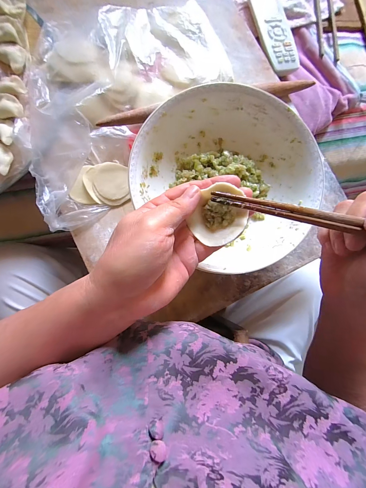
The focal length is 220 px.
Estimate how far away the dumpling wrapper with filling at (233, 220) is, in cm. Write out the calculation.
Edge pixels: (217, 182), (217, 247)
Real span ≈ 5.7 cm
Span in the image = 247 − 182 = 65 px
Depth = focal length × real span / span in the image = 220 × 5.7 / 65 = 19.3 cm
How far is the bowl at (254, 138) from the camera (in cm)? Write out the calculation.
Edge pixels: (128, 178), (325, 178)
Real span ≈ 24.8 cm
Span in the image = 325 − 128 = 197 px
Depth = focal length × real span / span in the image = 220 × 24.8 / 197 = 27.7 cm
